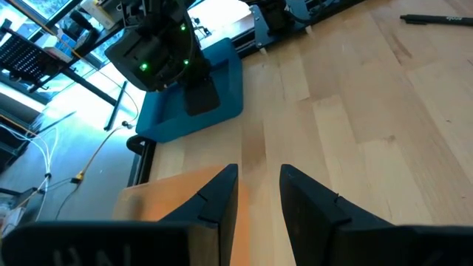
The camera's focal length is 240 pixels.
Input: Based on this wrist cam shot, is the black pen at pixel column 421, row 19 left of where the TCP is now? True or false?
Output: False
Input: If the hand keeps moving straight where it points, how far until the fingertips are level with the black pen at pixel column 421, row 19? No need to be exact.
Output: Around 0.32 m forward.
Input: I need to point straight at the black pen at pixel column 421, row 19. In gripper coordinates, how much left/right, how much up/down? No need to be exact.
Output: Move the gripper 0.28 m right and 0.10 m up.
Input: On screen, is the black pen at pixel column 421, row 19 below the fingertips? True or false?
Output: False.
